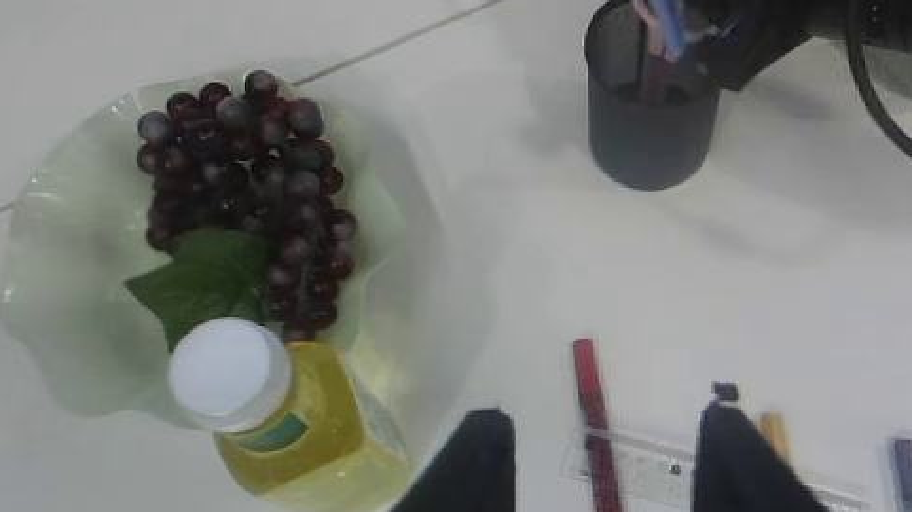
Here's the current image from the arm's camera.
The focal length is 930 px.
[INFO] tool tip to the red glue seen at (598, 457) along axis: 34.1 centimeters.
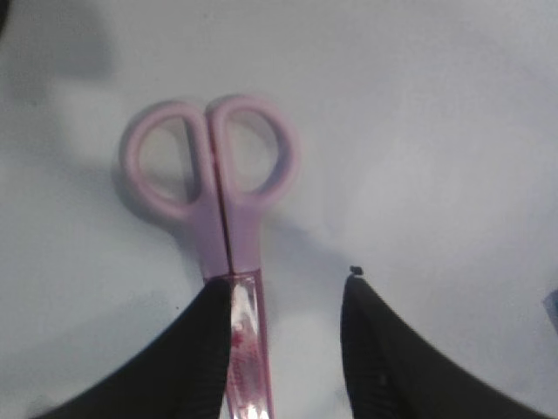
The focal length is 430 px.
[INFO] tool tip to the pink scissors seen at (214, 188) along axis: 2.7 centimeters.
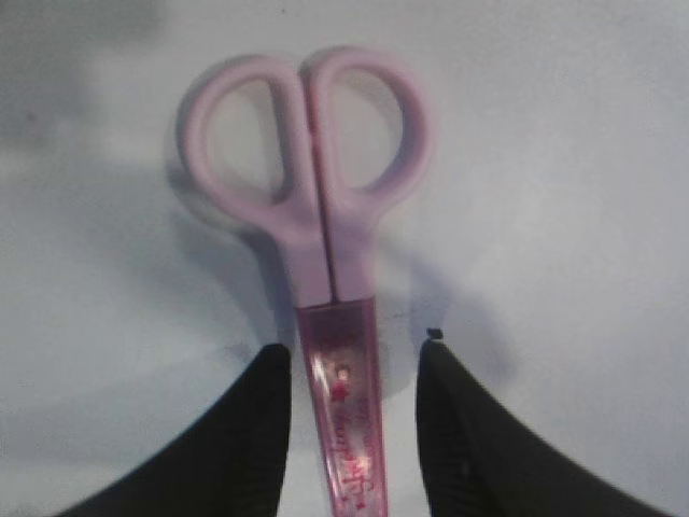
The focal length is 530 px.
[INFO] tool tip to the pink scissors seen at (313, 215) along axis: 0.9 centimeters.
